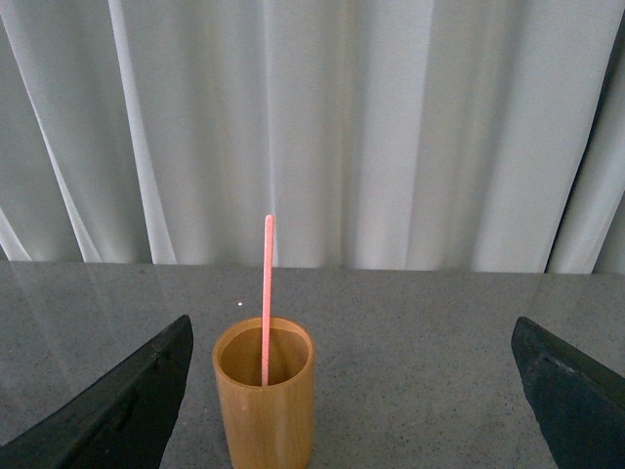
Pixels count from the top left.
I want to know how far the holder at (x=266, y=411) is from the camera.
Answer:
0.290 m
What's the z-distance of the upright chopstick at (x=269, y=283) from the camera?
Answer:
0.336 m
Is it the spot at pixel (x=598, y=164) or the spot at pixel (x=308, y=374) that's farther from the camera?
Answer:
the spot at pixel (x=598, y=164)
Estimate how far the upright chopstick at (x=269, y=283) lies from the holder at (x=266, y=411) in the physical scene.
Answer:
0.102 m
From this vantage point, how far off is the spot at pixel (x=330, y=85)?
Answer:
0.509 m
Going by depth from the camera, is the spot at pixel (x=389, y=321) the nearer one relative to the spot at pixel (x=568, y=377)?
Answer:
no
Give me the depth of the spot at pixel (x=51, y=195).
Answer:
0.625 m
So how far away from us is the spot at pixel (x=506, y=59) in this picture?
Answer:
0.488 m
